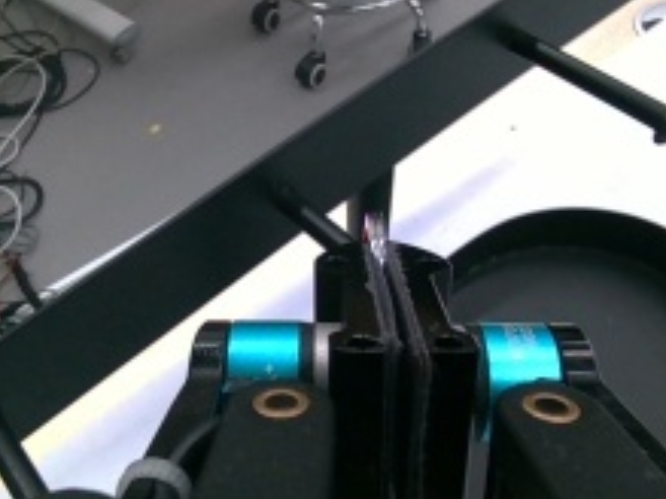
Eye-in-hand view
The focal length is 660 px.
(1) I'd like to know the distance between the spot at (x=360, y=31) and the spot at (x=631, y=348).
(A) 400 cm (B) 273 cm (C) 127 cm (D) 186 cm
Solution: (C)
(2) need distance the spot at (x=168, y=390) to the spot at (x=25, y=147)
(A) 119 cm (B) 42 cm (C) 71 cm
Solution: (A)
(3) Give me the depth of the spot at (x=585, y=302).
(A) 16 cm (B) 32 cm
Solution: (B)
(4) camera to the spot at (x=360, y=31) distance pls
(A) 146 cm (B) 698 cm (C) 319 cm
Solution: (A)
